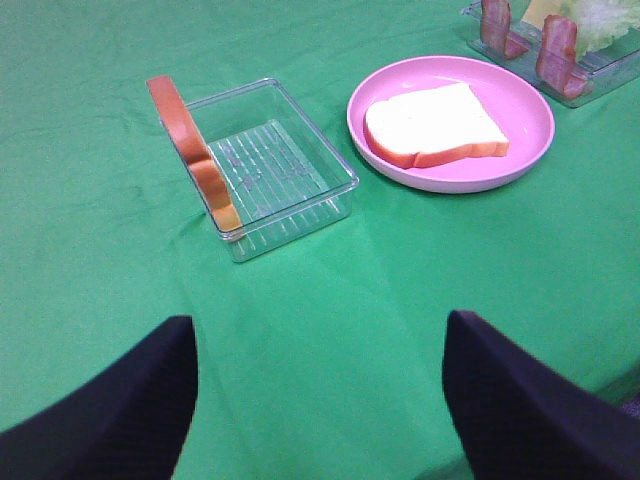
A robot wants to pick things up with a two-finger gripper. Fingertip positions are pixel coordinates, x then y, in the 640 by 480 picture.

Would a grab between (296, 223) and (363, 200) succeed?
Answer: No

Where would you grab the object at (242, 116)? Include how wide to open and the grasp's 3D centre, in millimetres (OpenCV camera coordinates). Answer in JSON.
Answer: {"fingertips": [[132, 114], [196, 93]], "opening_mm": 56, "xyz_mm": [-131, -98, 424]}

